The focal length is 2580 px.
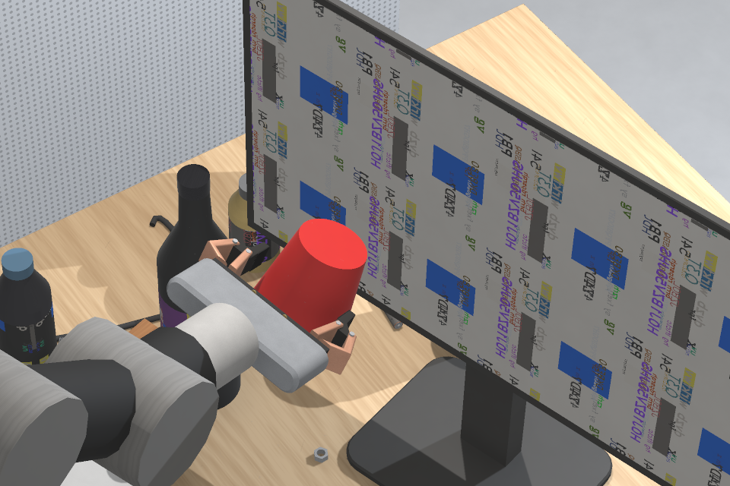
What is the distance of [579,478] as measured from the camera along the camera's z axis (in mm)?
2476

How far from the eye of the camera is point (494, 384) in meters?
2.408

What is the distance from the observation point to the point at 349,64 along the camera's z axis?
7.331 ft

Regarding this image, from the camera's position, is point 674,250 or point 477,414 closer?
point 674,250

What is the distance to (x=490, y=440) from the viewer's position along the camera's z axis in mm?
2472

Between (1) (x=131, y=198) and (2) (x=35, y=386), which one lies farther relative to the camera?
(1) (x=131, y=198)

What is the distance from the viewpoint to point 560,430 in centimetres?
251.3

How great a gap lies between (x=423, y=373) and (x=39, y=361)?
0.379 m

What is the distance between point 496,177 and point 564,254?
8.8 cm

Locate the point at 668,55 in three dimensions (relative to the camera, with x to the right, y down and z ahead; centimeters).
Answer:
(44.7, -27.6, 379.3)

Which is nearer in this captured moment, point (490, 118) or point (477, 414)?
point (490, 118)

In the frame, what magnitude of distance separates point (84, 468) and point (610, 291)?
0.589m

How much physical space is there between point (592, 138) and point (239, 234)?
1.398 feet

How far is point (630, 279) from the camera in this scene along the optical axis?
7.071 ft

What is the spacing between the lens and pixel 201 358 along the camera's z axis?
2032 millimetres

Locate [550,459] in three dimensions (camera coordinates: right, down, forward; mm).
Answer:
(179, 209, 2490)

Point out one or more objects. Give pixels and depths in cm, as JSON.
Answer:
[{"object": "cup", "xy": [315, 273], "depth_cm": 217.4}, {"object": "nut", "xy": [318, 452], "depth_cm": 249.9}]

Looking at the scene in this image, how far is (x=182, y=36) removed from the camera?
3.020 meters
